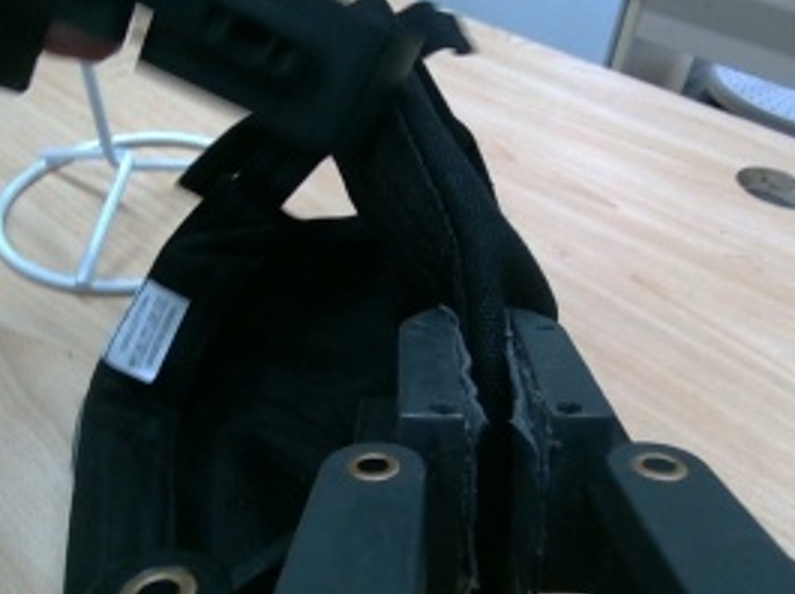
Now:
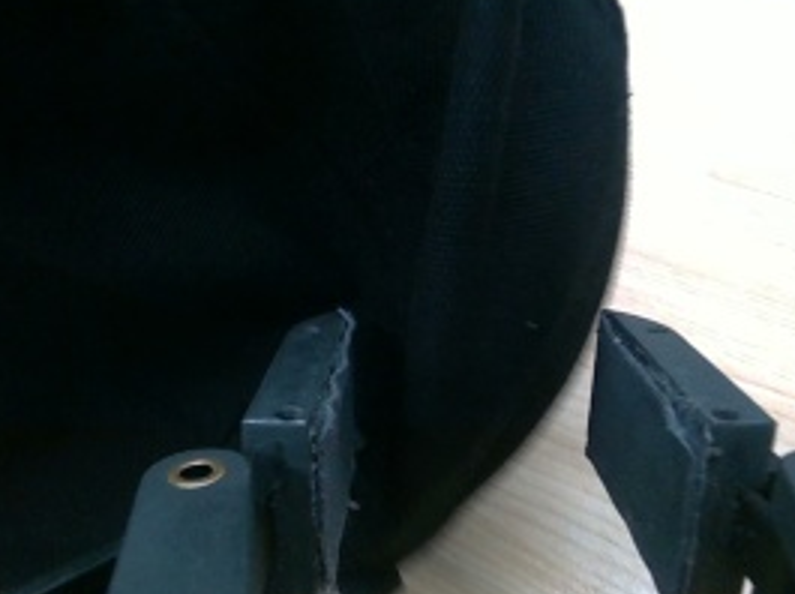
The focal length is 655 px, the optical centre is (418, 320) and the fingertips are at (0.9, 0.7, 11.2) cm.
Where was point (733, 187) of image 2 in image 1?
[648, 292]
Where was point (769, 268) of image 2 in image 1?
[666, 365]
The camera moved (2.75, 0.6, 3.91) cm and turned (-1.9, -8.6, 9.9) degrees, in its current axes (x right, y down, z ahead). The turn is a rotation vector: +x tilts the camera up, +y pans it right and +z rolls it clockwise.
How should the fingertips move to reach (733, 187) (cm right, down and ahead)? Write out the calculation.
In image 1: (648, 292)
Lens distortion: small
Without the rotation = (648, 292) rotated by (1.9, 8.6, -9.9) degrees = (755, 217)
Parallax in y = 217 - 187 = 30 px
Pixels from centre = 217 - 320 = -103 px
Depth = (focal length × move down - pixels from centre × move ahead) / parallax = (655 × 0.6 - (-103) × 3.91) / 30 = (393 - (-402.73)) / 30 = 795.73 / 30 = 26.5 cm
Right of the camera = (x - centre x) × depth / focal length = (733 - 418) × 26.5 / 655 = 12.7 cm
Down from the camera = (y - centre y) × depth / focal length = (187 - 320) × 26.5 / 655 = -5.4 cm
Offset = (right, down, depth) - fingertips = (12.7, -5.4, 26.5) - (0.9, 0.7, 11.2) = (11.8, -6.1, 15.3) cm
Would the fingertips close on that exact spot? no
